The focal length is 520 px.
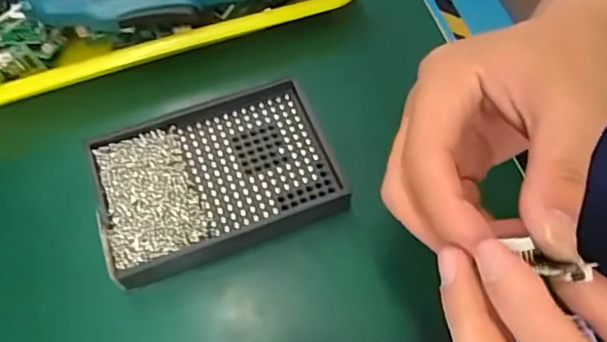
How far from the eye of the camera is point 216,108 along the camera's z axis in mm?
320

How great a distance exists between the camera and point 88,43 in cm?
35.0

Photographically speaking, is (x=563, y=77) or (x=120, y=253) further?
(x=120, y=253)

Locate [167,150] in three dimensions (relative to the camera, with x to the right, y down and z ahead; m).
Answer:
(-0.082, -0.012, 0.312)

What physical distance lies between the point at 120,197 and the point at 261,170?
82mm

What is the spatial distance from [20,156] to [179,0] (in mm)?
277

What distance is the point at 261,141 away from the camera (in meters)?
0.319

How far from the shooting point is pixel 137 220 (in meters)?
0.290

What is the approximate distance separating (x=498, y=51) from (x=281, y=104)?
154 mm

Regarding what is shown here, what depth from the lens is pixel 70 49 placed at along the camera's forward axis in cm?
34.3

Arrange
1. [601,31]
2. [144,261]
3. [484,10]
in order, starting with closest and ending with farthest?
[601,31]
[144,261]
[484,10]

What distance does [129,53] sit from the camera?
0.326 m

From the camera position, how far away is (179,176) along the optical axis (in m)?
0.304

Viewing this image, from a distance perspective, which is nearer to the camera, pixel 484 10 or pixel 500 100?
pixel 500 100

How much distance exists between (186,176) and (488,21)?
128.8 centimetres

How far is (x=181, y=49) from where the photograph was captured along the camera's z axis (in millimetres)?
336

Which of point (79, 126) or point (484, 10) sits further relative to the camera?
point (484, 10)

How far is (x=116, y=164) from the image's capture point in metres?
0.305

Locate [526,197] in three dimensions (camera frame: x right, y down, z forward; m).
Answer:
(0.077, 0.009, 0.181)

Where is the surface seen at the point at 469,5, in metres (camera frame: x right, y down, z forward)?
(0.440, -0.440, 1.378)

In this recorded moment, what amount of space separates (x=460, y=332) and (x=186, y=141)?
0.667 feet

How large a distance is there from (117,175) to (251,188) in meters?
0.078

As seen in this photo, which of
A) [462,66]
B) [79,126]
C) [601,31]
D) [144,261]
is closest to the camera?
[462,66]
